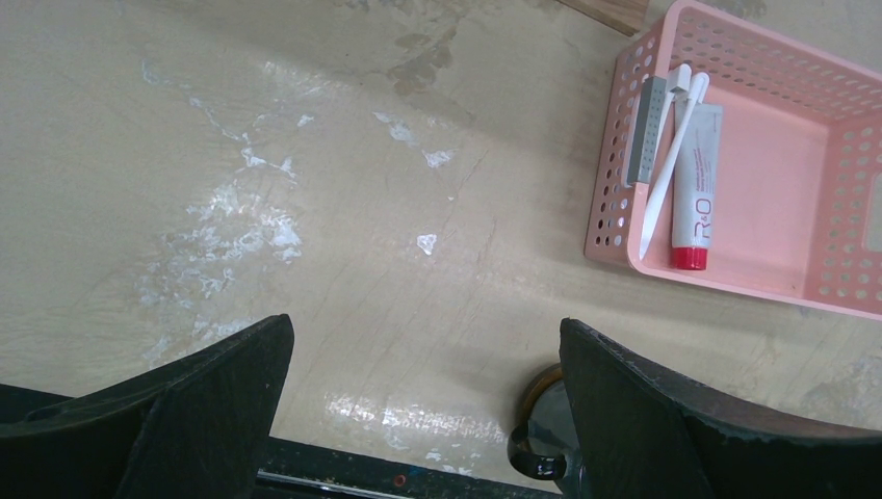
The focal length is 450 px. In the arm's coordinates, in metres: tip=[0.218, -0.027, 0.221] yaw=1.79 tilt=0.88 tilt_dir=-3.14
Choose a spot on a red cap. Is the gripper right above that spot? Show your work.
Red cap: at (690, 259)
Where the gripper would land: (368, 285)
Error right in the picture: about 0.285 m
Error up in the picture: about 0.022 m
Picture right, in the arm's axes = (cos(yaw), sin(yaw)) = (cos(1.79), sin(1.79)) = (-0.217, 0.976)
Picture up, in the arm's axes = (-sin(yaw), cos(yaw)) = (-0.976, -0.217)
Move = error right * picture right + error up * picture up = 0.285 * (-0.217, 0.976) + 0.022 * (-0.976, -0.217) = (-0.083, 0.273) m
Goal = tip + move = (0.218, -0.027) + (-0.083, 0.273) = (0.135, 0.246) m
Distance to move = sqrt((-0.083)^2 + 0.273^2) = 0.285 m
Lined up (within 0.02 m)? 0.285 >= 0.02, so no
